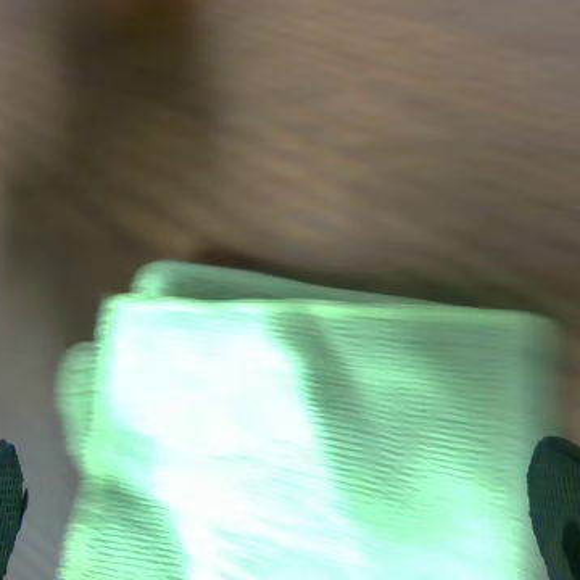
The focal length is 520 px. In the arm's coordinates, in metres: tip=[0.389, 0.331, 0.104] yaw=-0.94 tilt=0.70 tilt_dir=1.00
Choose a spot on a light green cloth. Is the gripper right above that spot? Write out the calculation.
Light green cloth: pixel (306, 421)
Where the gripper would land: (331, 451)
Gap right in the picture ≈ -0.006 m
Gap up in the picture ≈ 0.008 m
Picture right, in the arm's axes = (cos(yaw), sin(yaw)) = (cos(-0.94), sin(-0.94)) = (0.590, -0.808)
Picture up, in the arm's axes = (-sin(yaw), cos(yaw)) = (0.808, 0.590)
Move = gap right × picture right + gap up × picture up = -0.006 × (0.590, -0.808) + 0.008 × (0.808, 0.590) = (0.003, 0.010) m
New position = tip + move = (0.389, 0.331) + (0.003, 0.010) = (0.392, 0.341) m
Length of the move = √(0.003² + 0.010²) = 0.010 m
Lined up (within 0.02 m)? 0.010 < 0.02, so yes
